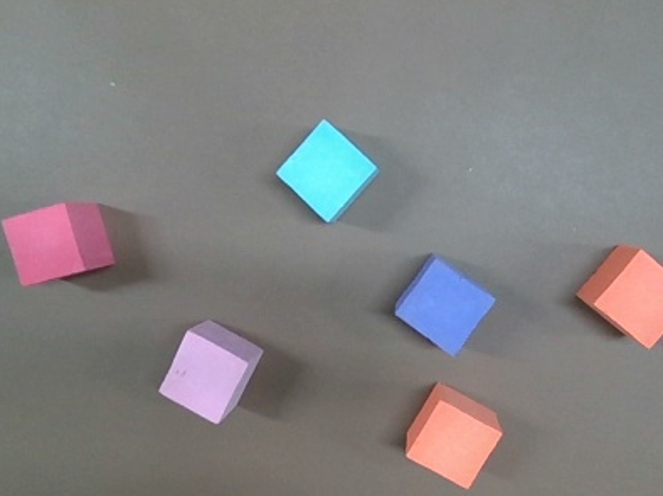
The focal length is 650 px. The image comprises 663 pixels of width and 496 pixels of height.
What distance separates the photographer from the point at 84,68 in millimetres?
622

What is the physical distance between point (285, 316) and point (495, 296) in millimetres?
195

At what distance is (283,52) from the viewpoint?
23.49 inches

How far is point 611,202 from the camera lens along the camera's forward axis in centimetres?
56.3

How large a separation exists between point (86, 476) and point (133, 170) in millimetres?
304

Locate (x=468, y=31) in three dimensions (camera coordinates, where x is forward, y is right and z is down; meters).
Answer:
(0.573, 0.120, -0.188)

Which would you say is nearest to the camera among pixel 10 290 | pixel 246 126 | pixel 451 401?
pixel 451 401

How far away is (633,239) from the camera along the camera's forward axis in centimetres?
56.2

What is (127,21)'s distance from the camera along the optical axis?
2.016ft

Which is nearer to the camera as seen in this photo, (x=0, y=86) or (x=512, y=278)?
(x=512, y=278)

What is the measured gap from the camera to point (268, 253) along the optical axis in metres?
0.61

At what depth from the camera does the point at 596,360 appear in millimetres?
572

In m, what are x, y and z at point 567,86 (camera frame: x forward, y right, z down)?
(0.564, 0.206, -0.141)

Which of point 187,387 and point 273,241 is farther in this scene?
point 273,241

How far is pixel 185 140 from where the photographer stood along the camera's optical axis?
61.4 centimetres

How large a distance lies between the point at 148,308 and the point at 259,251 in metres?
0.12

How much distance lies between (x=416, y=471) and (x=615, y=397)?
0.20m

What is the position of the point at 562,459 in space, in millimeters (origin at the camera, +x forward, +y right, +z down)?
(581, 217, 199)

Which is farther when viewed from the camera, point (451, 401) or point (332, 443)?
point (332, 443)

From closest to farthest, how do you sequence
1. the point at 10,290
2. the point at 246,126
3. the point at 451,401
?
the point at 451,401, the point at 246,126, the point at 10,290

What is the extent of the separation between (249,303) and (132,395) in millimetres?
149

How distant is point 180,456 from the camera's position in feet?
2.07

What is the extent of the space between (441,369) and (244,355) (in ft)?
0.59
